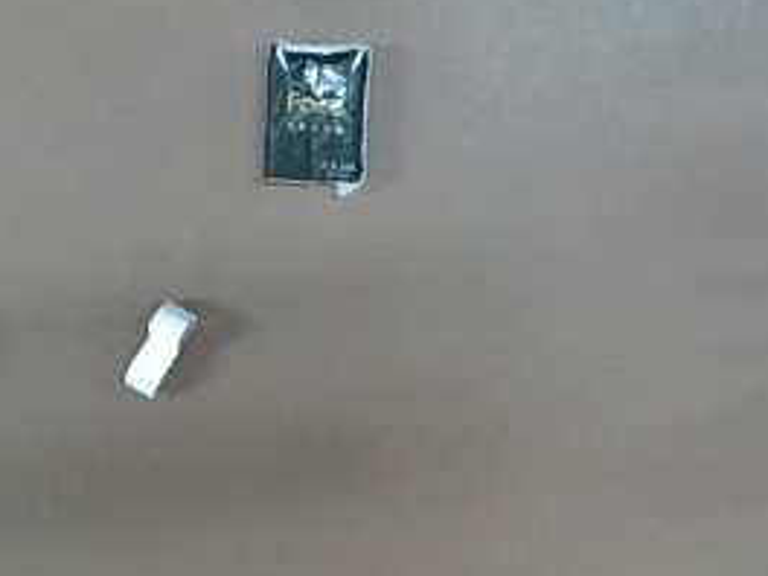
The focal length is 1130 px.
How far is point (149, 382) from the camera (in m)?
0.630
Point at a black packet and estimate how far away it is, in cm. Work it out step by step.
Position in the image: (321, 117)
Edges: (314, 183), (319, 44)
Apparent span = √((319 − 314)² + (183 − 44)²) = 139 px
Real span ≈ 7.4 cm
Distance = focal length × real span ÷ apparent span = 1130 × 7.4 ÷ 139 = 60.2 cm
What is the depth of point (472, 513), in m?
0.673
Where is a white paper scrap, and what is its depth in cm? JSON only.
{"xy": [161, 350], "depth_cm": 62.2}
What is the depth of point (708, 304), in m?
0.649
